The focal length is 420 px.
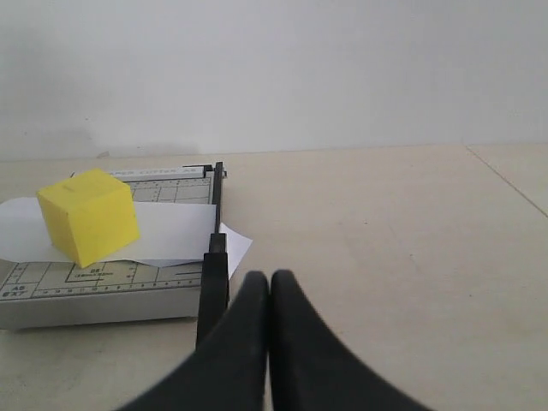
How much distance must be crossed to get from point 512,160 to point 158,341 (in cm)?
58.7

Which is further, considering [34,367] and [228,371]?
[34,367]

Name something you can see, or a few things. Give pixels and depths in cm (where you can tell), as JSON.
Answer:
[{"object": "tabletop", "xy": [505, 180], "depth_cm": 61.3}, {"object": "blade", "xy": [215, 274]}, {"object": "cube", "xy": [90, 215], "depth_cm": 38.3}]

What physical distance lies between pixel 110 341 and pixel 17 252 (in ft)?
0.45

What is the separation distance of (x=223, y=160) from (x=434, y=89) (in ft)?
1.15

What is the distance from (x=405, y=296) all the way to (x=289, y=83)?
369 mm

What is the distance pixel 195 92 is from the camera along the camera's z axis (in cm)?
65.1

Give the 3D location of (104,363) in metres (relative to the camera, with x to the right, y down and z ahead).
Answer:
(-0.135, 0.149, 0.349)

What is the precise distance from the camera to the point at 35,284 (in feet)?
1.24

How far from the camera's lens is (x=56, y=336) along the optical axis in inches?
14.75

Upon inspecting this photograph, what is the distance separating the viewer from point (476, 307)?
1.308ft

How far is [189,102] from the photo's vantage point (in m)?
0.66

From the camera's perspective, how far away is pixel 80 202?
38.1 cm

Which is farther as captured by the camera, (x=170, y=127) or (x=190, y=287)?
(x=170, y=127)

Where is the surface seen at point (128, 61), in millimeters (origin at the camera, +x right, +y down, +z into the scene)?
(-207, -176, 624)

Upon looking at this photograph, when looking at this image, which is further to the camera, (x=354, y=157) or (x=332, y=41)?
(x=354, y=157)

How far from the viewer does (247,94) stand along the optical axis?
0.66 metres

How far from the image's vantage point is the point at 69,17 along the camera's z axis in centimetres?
59.0
